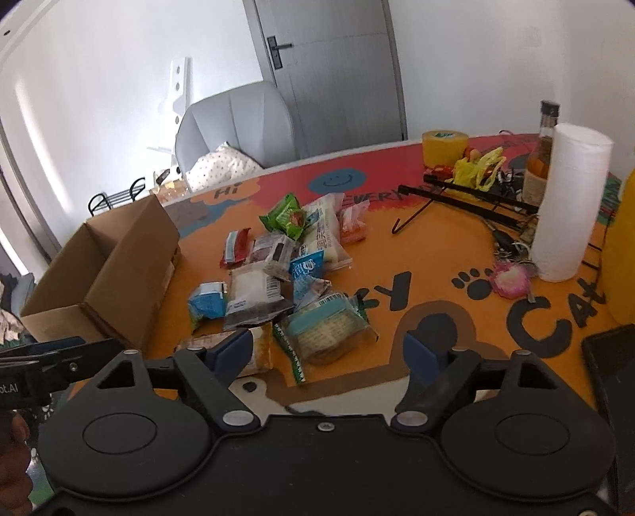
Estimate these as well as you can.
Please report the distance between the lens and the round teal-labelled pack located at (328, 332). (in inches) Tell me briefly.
The camera sees the round teal-labelled pack located at (328, 332) at a depth of 9.0 in.

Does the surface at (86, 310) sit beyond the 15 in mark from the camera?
no

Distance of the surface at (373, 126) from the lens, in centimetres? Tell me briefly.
The z-distance from the camera to the surface at (373, 126) is 189.3 cm.

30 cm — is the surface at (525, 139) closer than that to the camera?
no

